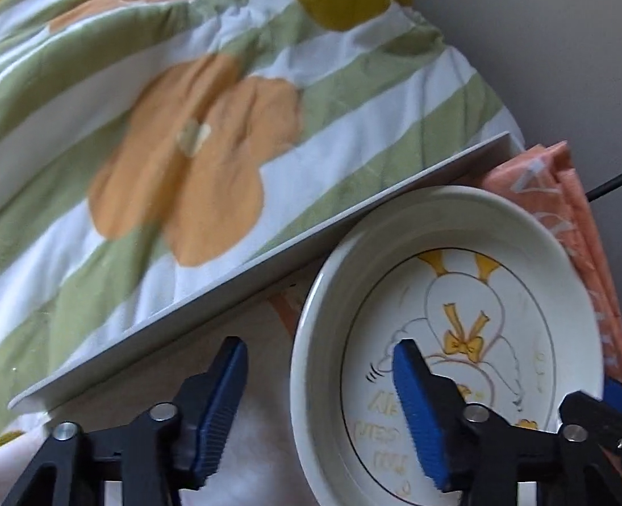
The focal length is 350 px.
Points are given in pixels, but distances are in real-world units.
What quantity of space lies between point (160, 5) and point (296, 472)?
1.710 ft

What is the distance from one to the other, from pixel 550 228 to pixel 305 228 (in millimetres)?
235

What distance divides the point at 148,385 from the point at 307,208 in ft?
0.869

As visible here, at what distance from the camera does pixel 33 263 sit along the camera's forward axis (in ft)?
0.916

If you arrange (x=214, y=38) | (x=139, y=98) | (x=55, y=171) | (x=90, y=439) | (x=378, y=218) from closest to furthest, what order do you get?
(x=90, y=439), (x=378, y=218), (x=55, y=171), (x=139, y=98), (x=214, y=38)

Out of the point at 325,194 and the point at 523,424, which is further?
the point at 325,194

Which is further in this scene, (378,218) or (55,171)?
(55,171)

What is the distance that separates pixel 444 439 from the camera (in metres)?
0.067

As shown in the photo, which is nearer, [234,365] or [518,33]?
[234,365]

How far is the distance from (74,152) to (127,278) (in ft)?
0.548

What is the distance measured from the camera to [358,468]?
12.6 centimetres

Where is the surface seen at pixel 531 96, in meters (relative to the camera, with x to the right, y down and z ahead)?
(0.432, -0.311, 0.542)

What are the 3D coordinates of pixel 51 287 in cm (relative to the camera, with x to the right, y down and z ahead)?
(-26.3, 3.3, 28.2)

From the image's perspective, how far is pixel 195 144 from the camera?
358 millimetres

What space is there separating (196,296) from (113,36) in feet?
1.297

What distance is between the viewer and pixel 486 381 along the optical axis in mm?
152

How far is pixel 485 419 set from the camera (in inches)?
2.75

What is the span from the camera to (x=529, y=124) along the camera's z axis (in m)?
0.575

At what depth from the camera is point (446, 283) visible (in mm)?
162

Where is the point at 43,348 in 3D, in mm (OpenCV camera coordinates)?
(-263, 92, 260)

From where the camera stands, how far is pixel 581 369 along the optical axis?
0.469 feet

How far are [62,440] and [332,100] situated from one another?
0.436 meters

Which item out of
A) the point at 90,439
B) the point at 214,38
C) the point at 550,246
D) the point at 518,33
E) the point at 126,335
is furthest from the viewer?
the point at 518,33
